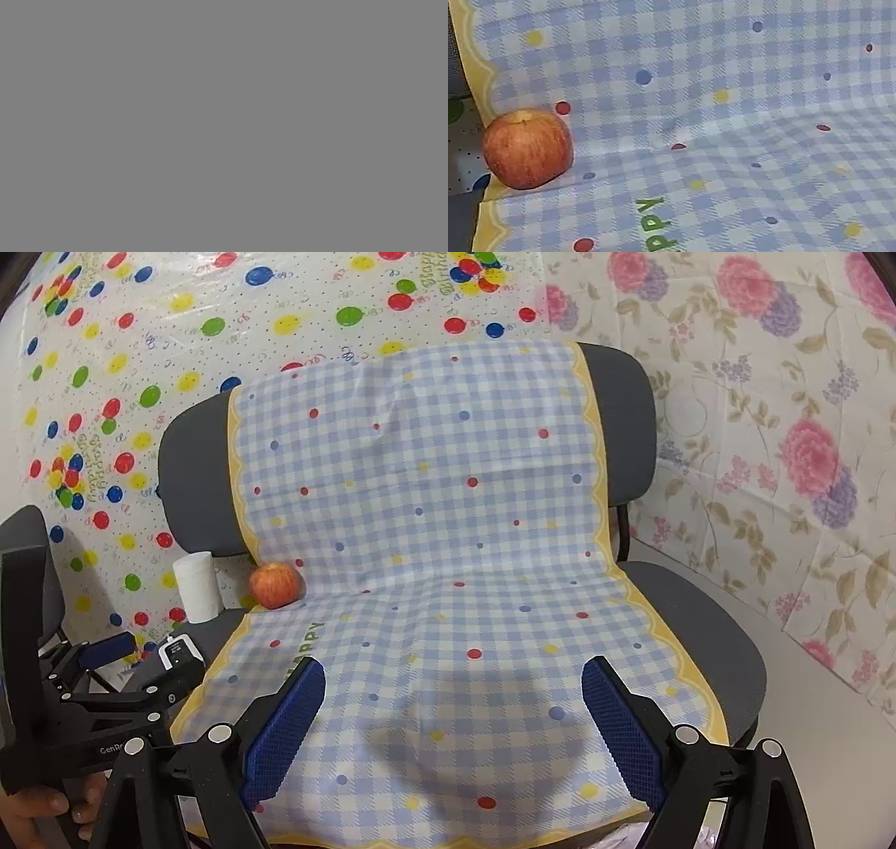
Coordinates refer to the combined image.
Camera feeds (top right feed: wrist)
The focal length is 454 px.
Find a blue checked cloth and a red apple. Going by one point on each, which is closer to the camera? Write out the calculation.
Blue checked cloth: pixel (741, 135), depth: about 45.9 cm
Red apple: pixel (526, 150), depth: about 37.6 cm
Depths: 37.6 < 45.9
Answer: red apple
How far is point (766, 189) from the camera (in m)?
0.369
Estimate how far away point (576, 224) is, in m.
0.357
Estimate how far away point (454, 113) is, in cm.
54.4
